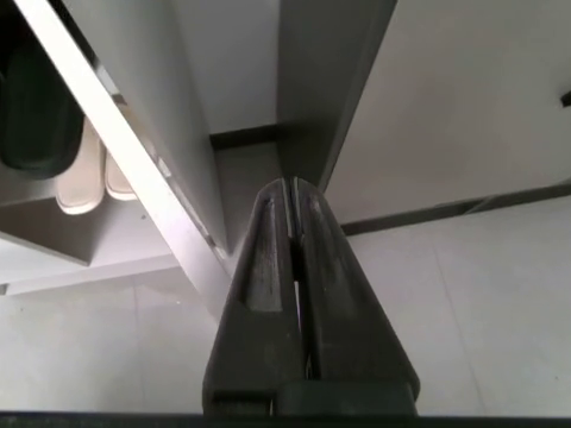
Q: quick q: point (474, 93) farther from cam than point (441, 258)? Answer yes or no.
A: no
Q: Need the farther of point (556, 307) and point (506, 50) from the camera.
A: point (556, 307)
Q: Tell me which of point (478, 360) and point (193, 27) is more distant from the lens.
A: point (478, 360)
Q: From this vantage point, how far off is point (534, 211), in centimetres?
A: 107.9 cm
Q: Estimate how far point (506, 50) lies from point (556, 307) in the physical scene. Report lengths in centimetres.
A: 88.9 cm
